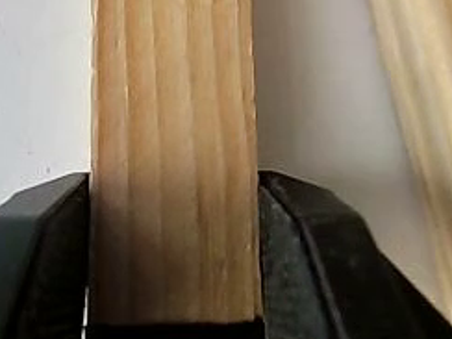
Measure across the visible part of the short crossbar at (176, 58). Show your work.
Actual span ~ 2.7 cm
Edge pixels: (93, 58), (251, 58)
Apparent span = 251 - 93 = 158 px
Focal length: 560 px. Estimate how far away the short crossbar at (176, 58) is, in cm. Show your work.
Distance from the camera = focal length * actual span / apparent span = 560 * 2.7 / 158 = 9.6 cm
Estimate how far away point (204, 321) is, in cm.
8.8
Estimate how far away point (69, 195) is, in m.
0.083
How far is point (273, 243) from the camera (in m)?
0.082
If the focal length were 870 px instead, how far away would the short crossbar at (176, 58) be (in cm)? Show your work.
Distance from the camera = focal length * actual span / apparent span = 870 * 2.7 / 158 = 14.9 cm
